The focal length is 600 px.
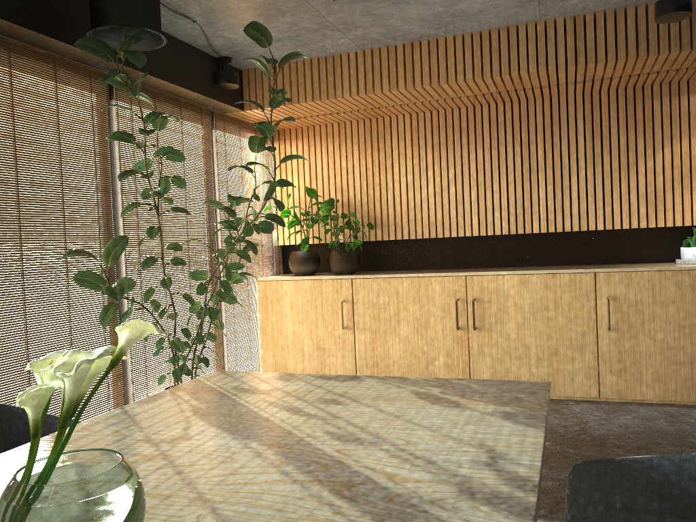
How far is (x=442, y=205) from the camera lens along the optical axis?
22.5 feet

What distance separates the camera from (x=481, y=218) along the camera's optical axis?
666 centimetres

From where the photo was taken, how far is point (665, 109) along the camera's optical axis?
6.00m

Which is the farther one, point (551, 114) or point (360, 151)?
point (360, 151)

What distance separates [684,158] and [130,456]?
5.89 meters

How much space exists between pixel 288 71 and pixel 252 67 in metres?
0.42

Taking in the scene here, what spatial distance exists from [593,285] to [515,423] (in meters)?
3.94

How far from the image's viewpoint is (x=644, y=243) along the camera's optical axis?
630cm

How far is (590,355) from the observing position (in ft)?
18.9

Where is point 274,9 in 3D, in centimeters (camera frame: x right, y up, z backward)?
(-58, 199, -476)

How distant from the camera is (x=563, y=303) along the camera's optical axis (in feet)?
19.1

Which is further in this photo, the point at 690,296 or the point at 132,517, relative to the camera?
the point at 690,296

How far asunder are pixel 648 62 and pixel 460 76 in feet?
5.24

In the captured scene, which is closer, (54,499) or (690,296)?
(54,499)

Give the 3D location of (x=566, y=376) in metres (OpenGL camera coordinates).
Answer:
(2.12, -1.12, -5.85)

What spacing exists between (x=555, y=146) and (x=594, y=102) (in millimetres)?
566

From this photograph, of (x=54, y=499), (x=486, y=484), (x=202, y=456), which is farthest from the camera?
(x=202, y=456)

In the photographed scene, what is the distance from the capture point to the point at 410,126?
6.89m

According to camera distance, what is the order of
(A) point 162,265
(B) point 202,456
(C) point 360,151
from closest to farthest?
(B) point 202,456, (A) point 162,265, (C) point 360,151

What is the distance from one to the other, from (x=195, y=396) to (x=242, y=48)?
12.7ft

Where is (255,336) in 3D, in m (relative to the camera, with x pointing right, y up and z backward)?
(-1.06, -0.87, -6.91)

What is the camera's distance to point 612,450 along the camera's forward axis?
4443 mm

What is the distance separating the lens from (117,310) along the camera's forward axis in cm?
491
